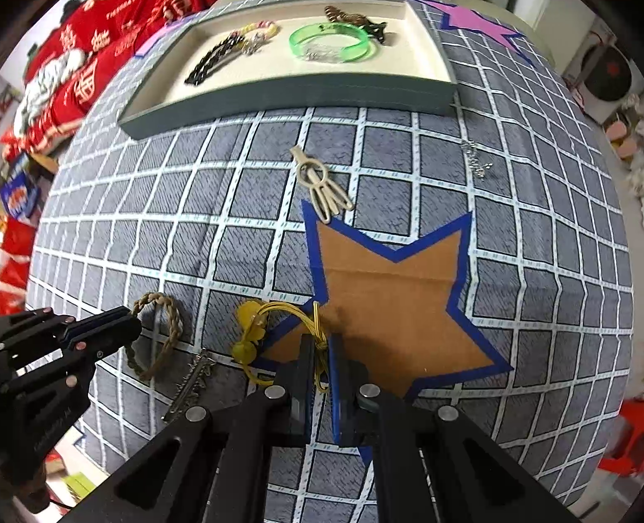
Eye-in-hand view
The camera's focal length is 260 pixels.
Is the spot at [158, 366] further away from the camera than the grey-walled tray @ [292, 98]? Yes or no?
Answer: No
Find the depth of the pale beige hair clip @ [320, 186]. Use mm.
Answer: It's 164 mm away.
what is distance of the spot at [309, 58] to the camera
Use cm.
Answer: Around 19.6 cm.
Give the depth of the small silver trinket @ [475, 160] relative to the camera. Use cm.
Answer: Somewhere near 16.1 cm.
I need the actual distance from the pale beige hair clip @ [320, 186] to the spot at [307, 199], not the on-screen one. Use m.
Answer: They're about 0.013 m apart.
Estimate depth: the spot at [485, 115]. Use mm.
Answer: Approximately 170 mm.
